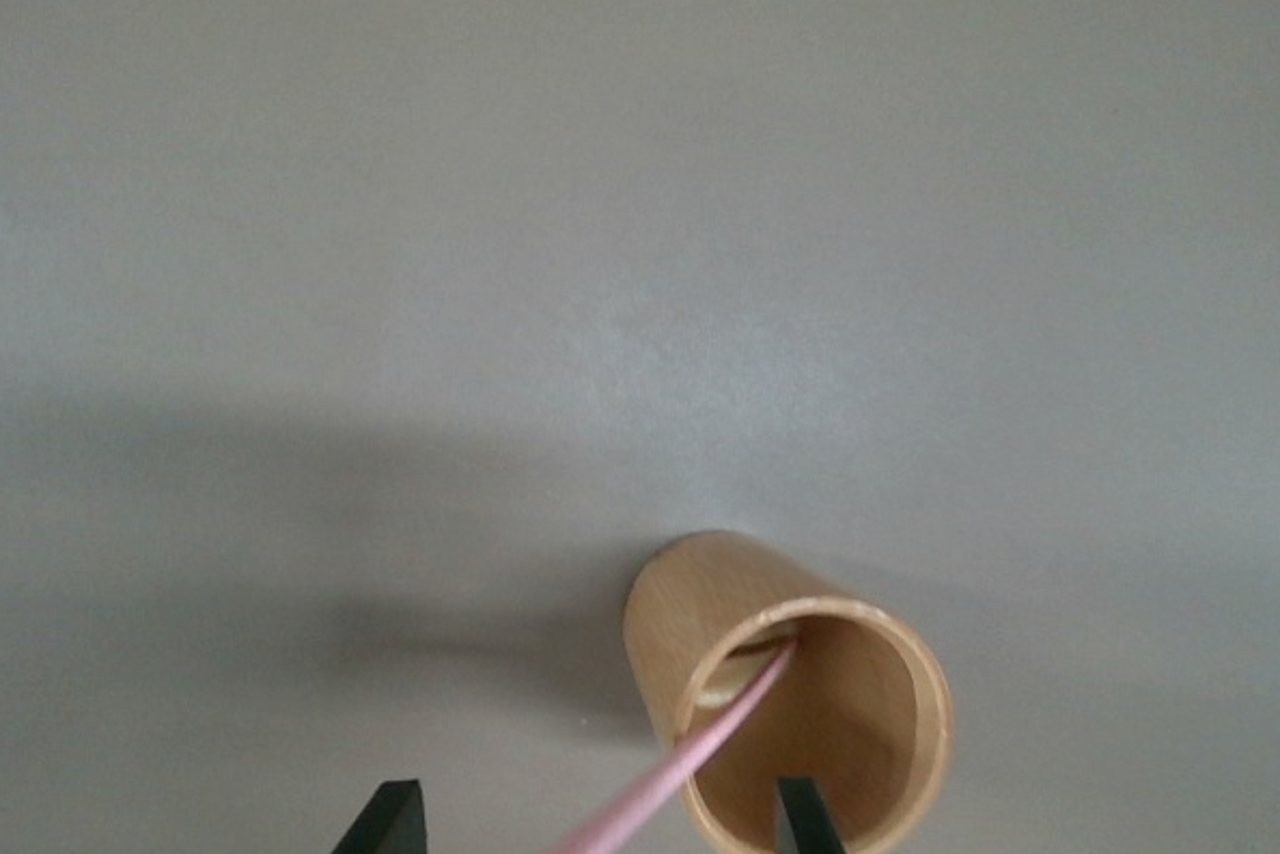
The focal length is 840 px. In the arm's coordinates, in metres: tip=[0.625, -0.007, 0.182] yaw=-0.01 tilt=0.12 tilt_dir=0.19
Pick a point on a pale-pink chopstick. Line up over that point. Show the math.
Pale-pink chopstick: pixel (649, 807)
Spot straight below the gripper: (571, 617)
Error right in the image ≈ 0.013 m
Error up in the image ≈ -0.013 m
Image right, in the arm's axes = (cos(yaw), sin(yaw)) = (cos(-0.01), sin(-0.01)) = (1.000, -0.010)
Image up, in the arm's axes = (-sin(yaw), cos(yaw)) = (0.010, 1.000)
Move = error right * image right + error up * image up = 0.013 * (1.000, -0.010) + (-0.013) * (0.010, 1.000) = (0.013, -0.013) m
New position = tip + move = (0.625, -0.007) + (0.013, -0.013) = (0.638, -0.020) m
Distance to move = sqrt(0.013^2 + (-0.013)^2) = 0.018 m
Lined up to begin with (within 0.02 m)? 0.018 < 0.02, so yes
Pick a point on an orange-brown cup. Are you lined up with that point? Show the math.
Orange-brown cup: pixel (822, 732)
Spot straight below the gripper: (571, 617)
Error right in the image ≈ 0.081 m
Error up in the image ≈ -0.027 m
Image right, in the arm's axes = (cos(yaw), sin(yaw)) = (cos(-0.01), sin(-0.01)) = (1.000, -0.010)
Image up, in the arm's axes = (-sin(yaw), cos(yaw)) = (0.010, 1.000)
Move = error right * image right + error up * image up = 0.081 * (1.000, -0.010) + (-0.027) * (0.010, 1.000) = (0.081, -0.028) m
New position = tip + move = (0.625, -0.007) + (0.081, -0.028) = (0.706, -0.035) m
Distance to move = sqrt(0.081^2 + (-0.028)^2) = 0.086 m
Lined up (within 0.02 m)? 0.086 >= 0.02, so no
